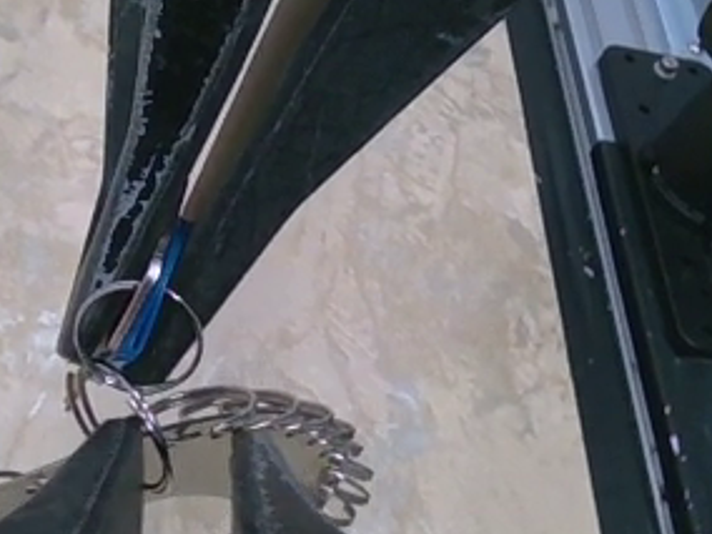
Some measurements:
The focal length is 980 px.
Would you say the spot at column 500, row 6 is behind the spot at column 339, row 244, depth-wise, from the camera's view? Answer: nope
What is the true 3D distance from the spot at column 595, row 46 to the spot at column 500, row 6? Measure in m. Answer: 0.502 meters
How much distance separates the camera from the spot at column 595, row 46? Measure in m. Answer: 0.588 meters
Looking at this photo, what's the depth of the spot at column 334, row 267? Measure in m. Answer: 0.436 meters
